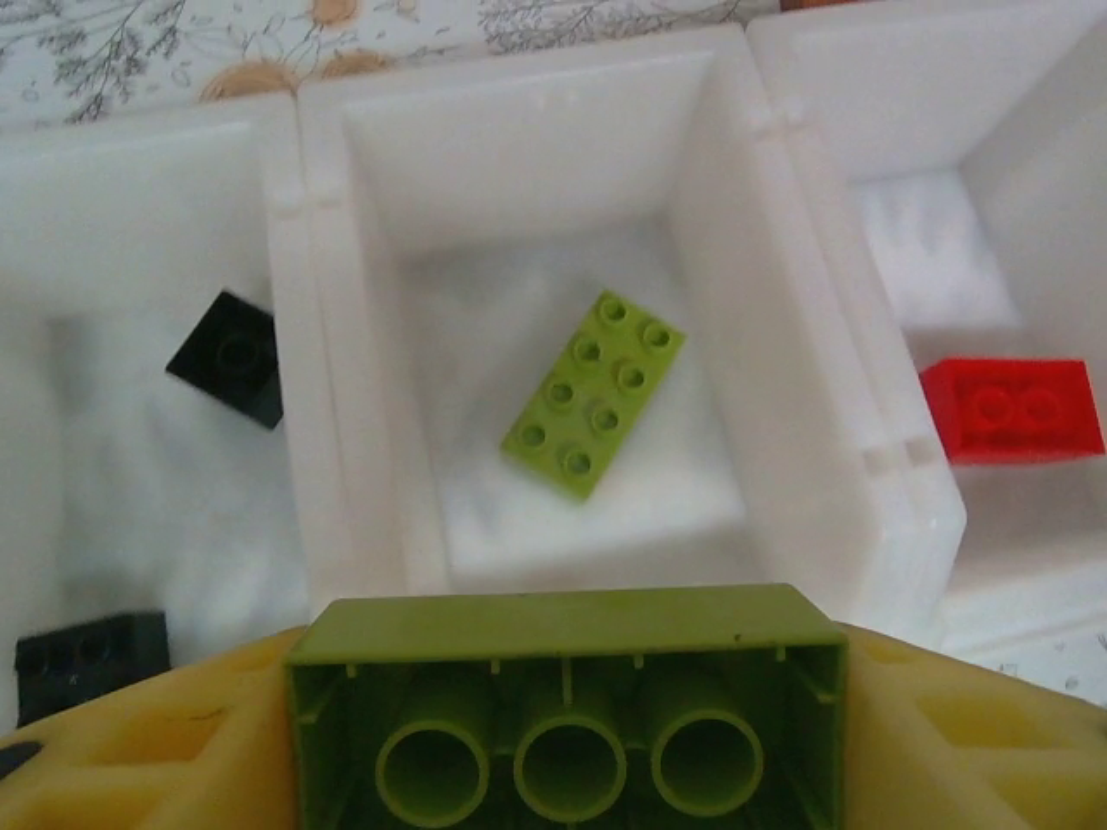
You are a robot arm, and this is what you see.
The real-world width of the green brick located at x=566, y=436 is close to 3.1 centimeters.
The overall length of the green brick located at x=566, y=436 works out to 6.3 centimeters.
